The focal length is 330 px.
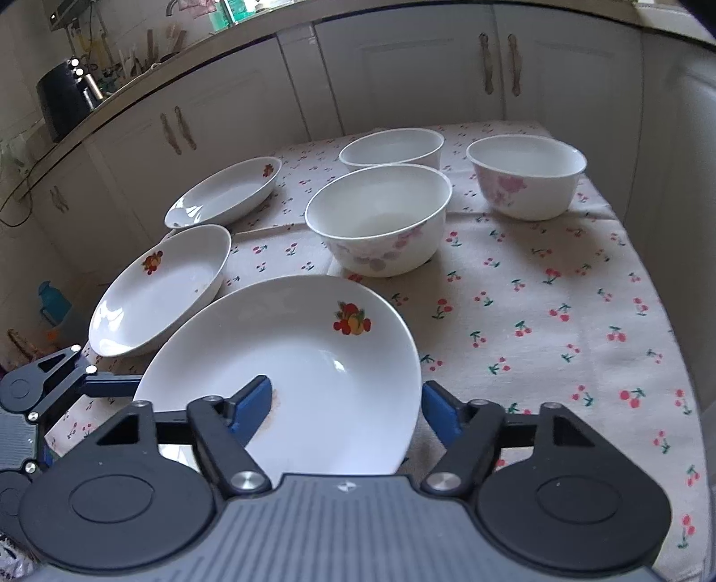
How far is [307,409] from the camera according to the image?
188mm

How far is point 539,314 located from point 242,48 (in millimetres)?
799

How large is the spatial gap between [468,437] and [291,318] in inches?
6.68

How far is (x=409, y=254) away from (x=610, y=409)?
16.0 centimetres

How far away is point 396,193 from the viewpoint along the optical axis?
27.1 centimetres

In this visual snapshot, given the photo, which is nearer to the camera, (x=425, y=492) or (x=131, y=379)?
(x=425, y=492)

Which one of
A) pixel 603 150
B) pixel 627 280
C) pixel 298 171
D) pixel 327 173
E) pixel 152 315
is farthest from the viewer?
pixel 603 150

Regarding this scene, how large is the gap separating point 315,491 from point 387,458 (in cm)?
8.7

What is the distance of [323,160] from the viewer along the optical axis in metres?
0.469

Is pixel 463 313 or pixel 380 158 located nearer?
pixel 463 313

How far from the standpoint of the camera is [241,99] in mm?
676

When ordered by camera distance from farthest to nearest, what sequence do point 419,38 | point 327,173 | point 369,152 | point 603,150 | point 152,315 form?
1. point 603,150
2. point 419,38
3. point 327,173
4. point 369,152
5. point 152,315

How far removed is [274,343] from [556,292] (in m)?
0.198

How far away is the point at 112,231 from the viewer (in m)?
1.105

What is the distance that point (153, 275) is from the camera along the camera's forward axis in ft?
1.121

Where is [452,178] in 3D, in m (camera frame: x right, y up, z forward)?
(0.117, 0.142, 0.337)

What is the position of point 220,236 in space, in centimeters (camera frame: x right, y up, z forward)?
(-12.6, 7.0, 31.2)

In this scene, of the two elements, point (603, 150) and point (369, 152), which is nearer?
point (369, 152)

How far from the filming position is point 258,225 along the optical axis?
0.374 meters

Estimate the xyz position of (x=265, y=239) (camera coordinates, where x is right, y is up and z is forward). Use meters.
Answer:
(-0.086, 0.072, 0.343)

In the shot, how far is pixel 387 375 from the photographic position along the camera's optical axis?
170 mm

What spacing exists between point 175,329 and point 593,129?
0.876 m

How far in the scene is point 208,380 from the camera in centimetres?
21.5
